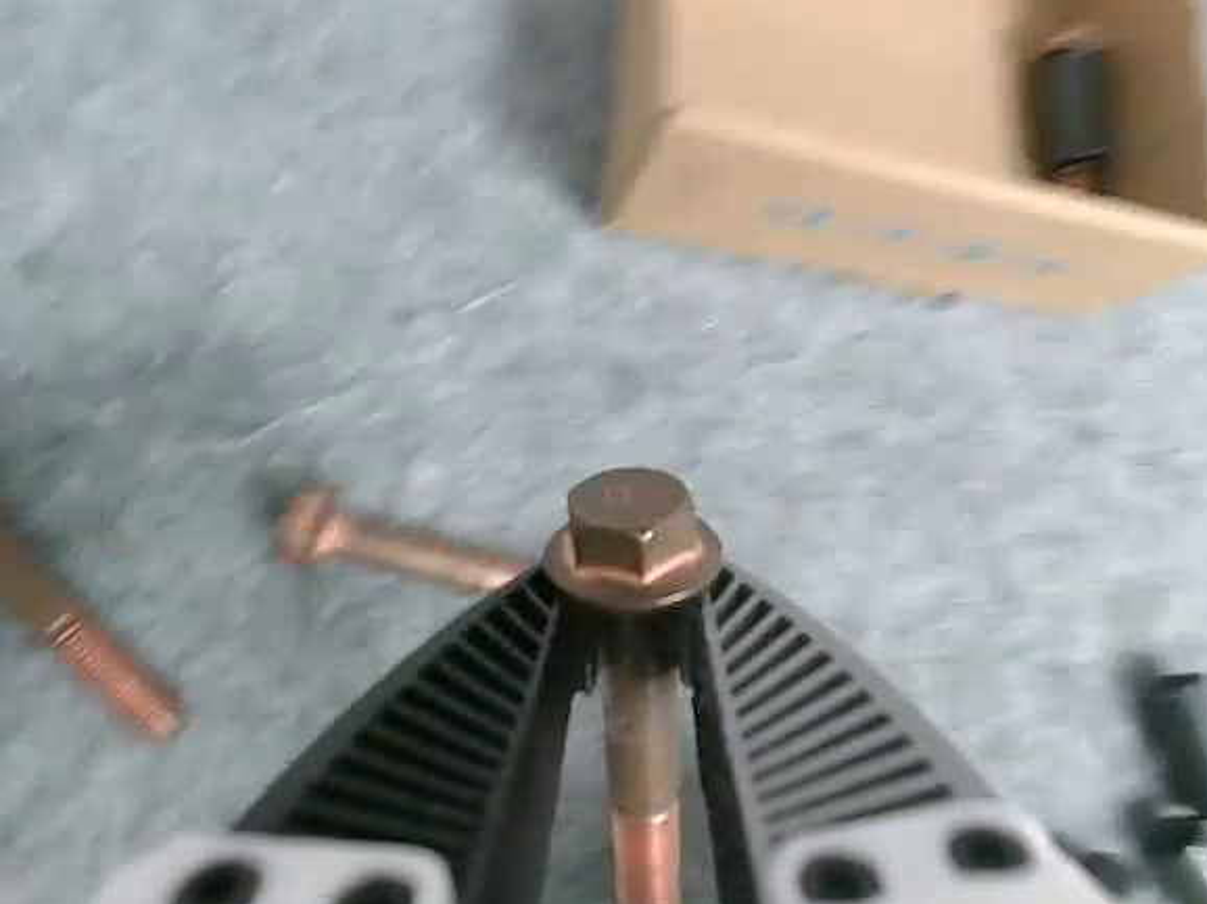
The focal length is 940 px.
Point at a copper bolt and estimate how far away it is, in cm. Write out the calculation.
Position in the image: (318, 533)
Edge pixels: (279, 521), (509, 555)
Size in the image = √((509 - 279)² + (555 - 521)²) = 232 px
Physical size ≈ 4.8 cm
Distance = focal length × physical size / size in the image = 940 × 4.8 / 232 = 19.4 cm
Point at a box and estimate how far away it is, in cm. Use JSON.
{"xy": [823, 84], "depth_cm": 27.1}
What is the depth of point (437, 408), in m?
0.22
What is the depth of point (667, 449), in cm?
23.3
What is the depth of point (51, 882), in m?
0.18
